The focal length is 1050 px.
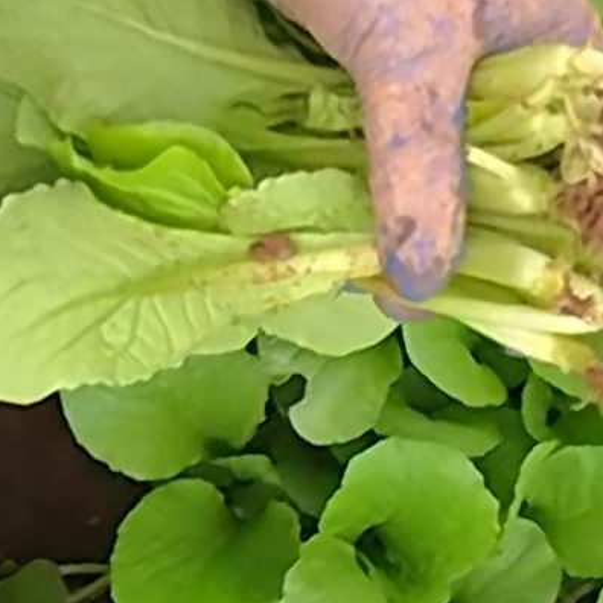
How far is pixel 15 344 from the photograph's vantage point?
33.8 cm

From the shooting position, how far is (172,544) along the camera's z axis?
45.7cm

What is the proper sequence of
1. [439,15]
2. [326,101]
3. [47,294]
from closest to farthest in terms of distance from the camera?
[439,15], [326,101], [47,294]

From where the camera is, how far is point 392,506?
461 mm

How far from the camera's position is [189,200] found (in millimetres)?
279

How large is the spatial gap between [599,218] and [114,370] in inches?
7.08

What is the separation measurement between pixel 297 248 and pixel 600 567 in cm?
28.0

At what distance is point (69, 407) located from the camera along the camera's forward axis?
0.433m

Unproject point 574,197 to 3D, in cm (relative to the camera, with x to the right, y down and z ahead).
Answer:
(6.0, -2.3, 22.8)

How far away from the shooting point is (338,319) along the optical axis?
429 millimetres

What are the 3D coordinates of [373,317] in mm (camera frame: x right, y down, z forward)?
(30, 6, 432)

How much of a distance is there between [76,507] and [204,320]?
335 millimetres

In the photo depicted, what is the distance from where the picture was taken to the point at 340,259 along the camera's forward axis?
0.886 feet

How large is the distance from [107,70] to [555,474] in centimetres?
29.6

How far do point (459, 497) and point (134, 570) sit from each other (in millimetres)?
138

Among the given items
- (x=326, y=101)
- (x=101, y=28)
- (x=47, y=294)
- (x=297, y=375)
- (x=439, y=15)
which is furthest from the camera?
(x=297, y=375)

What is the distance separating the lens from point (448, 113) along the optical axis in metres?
0.239

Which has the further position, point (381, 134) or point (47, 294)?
point (47, 294)

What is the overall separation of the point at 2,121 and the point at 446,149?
6.35 inches

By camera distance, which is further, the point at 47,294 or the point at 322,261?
the point at 47,294

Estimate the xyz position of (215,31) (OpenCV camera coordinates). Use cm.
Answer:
(-2.4, -7.7, 29.7)

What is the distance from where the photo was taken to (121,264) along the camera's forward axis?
31.1cm

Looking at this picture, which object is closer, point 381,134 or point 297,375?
point 381,134
